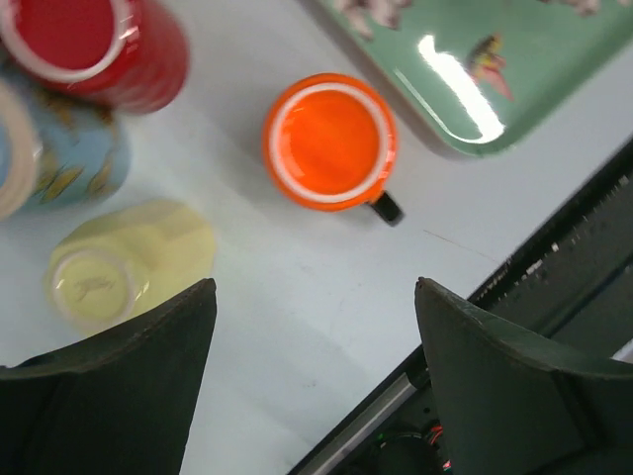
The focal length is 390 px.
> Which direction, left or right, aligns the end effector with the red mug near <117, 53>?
Left.
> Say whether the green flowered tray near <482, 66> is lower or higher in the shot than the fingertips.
Higher.
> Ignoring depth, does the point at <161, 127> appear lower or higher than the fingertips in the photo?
Higher.
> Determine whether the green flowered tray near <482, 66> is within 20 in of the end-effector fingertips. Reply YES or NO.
YES.
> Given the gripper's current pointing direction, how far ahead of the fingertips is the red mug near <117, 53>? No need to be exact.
~5 in.
